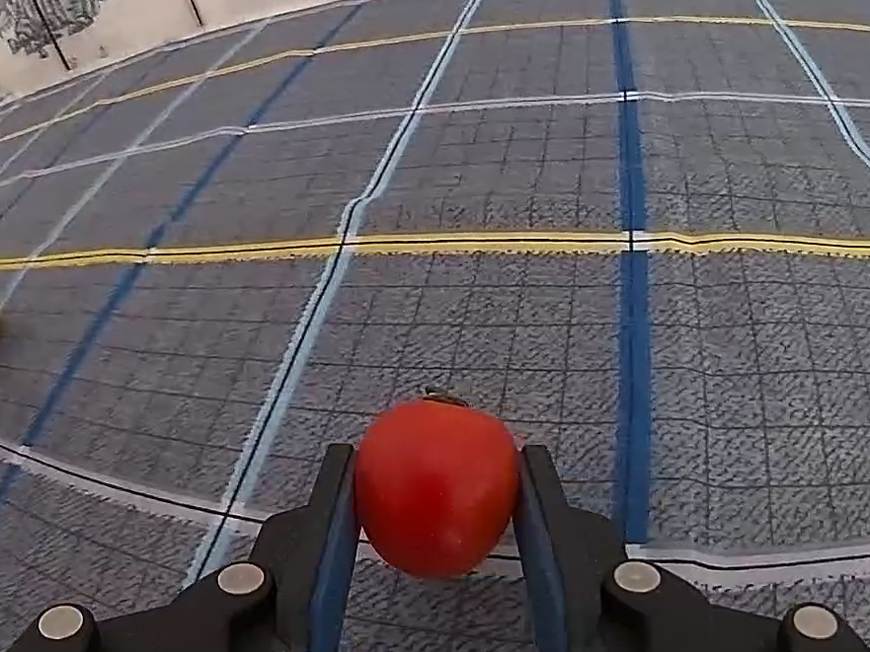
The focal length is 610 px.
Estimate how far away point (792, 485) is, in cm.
12.5
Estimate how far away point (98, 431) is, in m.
0.19
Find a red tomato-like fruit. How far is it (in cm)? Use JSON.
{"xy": [435, 467], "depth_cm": 10.3}
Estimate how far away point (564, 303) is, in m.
0.18
